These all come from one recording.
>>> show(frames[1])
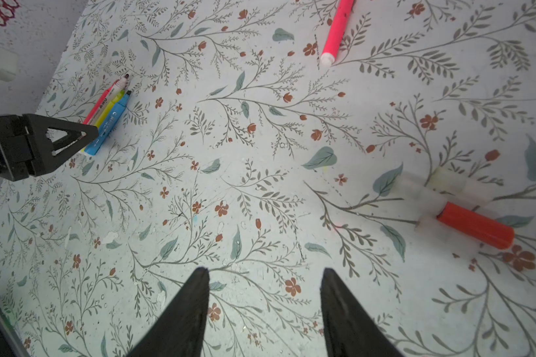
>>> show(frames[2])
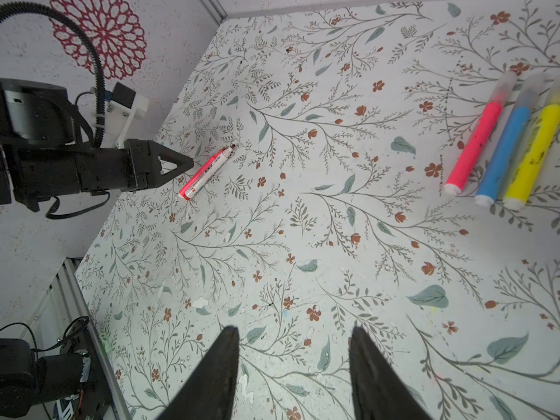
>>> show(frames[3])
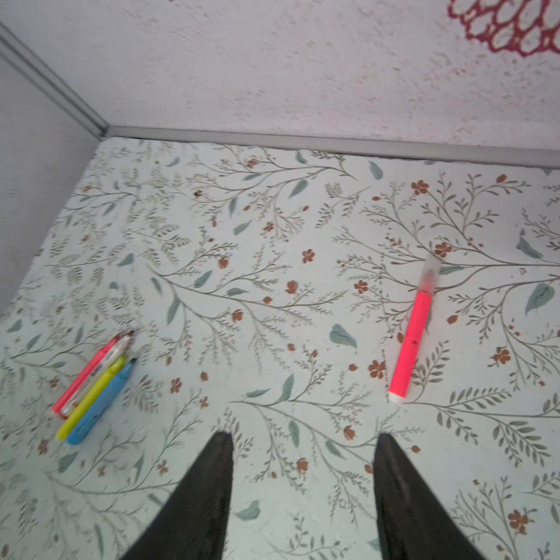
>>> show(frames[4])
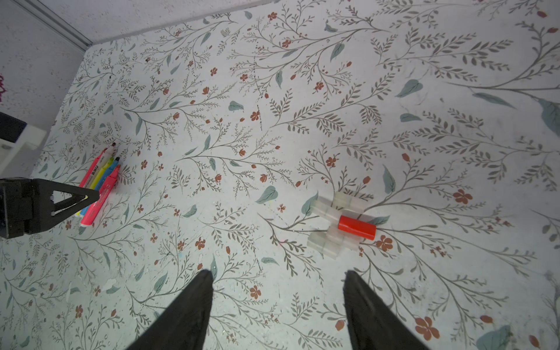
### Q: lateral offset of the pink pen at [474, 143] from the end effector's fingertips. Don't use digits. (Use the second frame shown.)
one hundred eighty-three millimetres right

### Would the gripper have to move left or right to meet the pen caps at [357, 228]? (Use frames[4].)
right

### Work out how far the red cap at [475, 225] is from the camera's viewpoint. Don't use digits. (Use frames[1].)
one hundred fifty-two millimetres

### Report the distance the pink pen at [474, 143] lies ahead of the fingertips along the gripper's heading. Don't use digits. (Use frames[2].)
one hundred seventy-six millimetres

